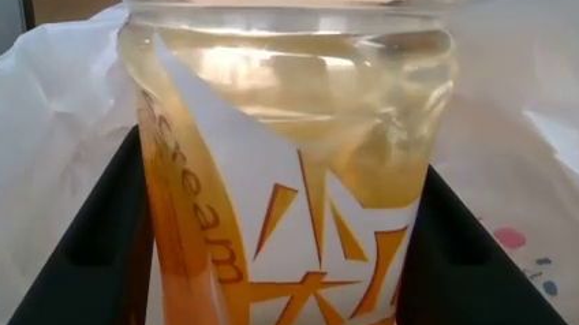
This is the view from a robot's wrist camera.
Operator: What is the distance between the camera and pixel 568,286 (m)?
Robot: Its depth is about 0.249 m.
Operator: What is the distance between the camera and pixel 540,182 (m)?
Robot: Its depth is about 0.244 m.
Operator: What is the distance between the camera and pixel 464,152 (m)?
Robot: Its depth is about 0.276 m.
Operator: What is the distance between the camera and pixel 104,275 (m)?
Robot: Its depth is about 0.073 m.
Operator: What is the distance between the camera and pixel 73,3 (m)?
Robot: Its depth is about 0.341 m.
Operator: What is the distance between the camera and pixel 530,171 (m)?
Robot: Its depth is about 0.244 m.
